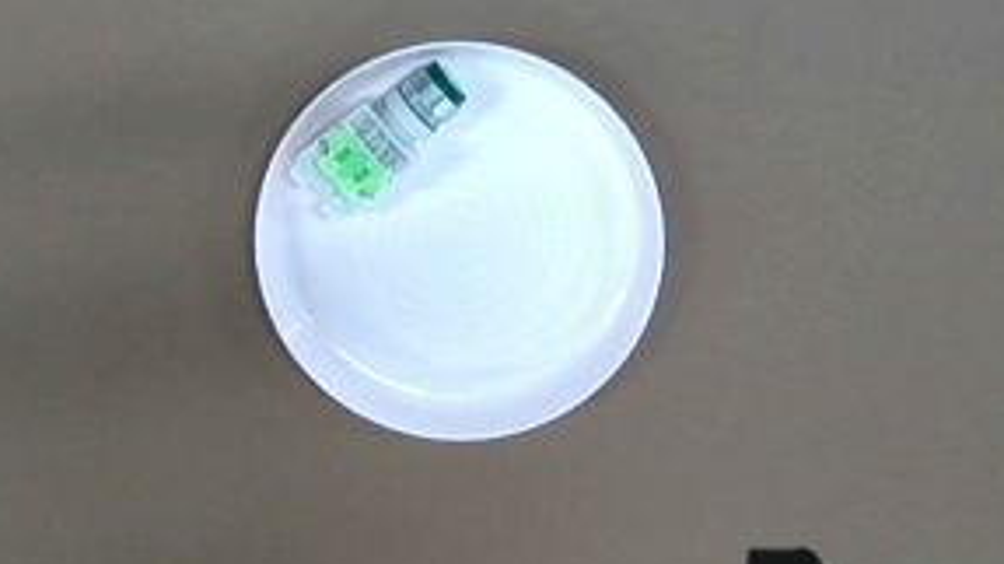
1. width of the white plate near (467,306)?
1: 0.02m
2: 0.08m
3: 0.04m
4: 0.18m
4
